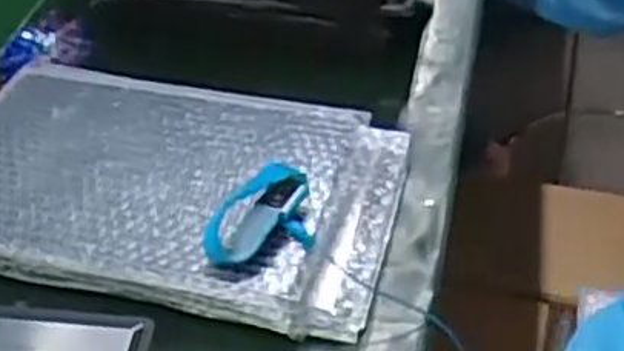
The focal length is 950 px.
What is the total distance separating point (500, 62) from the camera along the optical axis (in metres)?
1.536

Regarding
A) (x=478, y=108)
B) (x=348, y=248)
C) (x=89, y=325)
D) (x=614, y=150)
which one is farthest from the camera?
(x=614, y=150)

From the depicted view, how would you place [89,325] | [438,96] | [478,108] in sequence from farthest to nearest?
[478,108] > [438,96] > [89,325]

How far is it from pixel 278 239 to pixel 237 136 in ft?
0.333

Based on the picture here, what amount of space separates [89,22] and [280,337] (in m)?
0.373

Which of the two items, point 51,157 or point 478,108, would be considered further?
point 478,108

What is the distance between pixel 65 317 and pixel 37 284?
61 millimetres

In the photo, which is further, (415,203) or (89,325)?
(415,203)

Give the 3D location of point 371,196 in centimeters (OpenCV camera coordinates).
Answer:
(3.8, 1.4, 61.7)

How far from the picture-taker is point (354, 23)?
2.418 feet

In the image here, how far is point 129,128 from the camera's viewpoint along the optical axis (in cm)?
63.5

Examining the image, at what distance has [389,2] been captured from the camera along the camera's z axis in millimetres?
717

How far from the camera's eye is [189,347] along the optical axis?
0.557 metres

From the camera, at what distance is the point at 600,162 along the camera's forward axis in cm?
187.1

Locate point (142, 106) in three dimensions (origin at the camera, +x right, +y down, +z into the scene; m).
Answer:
(-0.118, -0.047, 0.653)

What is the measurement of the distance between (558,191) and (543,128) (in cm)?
50.3

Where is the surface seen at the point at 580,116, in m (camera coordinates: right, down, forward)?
(0.505, -0.111, 1.801)

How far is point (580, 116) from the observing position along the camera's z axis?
180.1 cm

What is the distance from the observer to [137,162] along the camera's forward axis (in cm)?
60.8

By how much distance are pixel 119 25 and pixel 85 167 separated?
8.61 inches

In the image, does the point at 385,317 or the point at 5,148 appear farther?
the point at 5,148

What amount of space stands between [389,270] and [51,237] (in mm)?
204

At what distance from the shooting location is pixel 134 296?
562 mm
